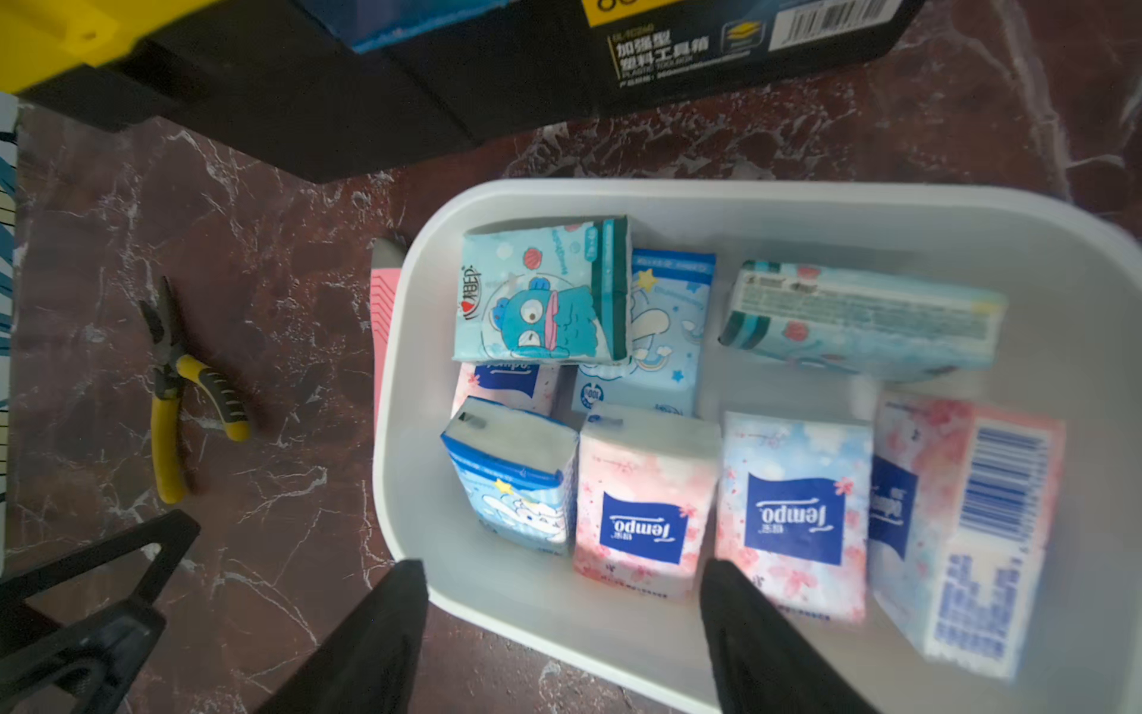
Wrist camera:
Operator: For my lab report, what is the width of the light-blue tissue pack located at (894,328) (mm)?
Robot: 35 mm
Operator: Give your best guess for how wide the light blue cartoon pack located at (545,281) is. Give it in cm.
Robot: 7.1 cm
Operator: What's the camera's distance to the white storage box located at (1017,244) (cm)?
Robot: 11.4 cm
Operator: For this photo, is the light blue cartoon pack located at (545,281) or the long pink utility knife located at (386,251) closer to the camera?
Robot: the light blue cartoon pack
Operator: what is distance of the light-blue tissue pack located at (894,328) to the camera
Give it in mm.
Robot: 127 mm
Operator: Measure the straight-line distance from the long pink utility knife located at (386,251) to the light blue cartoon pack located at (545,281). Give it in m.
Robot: 0.131 m
